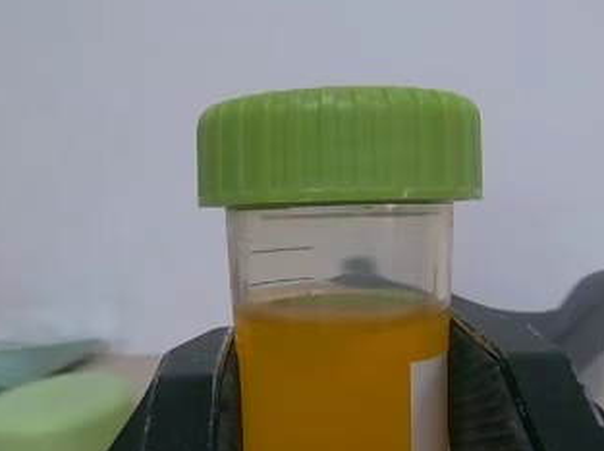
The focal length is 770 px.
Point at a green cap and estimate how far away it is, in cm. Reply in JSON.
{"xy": [334, 141], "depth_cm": 7.9}
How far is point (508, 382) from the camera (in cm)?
7.6
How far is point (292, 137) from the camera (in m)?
0.080
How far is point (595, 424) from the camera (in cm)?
6.7
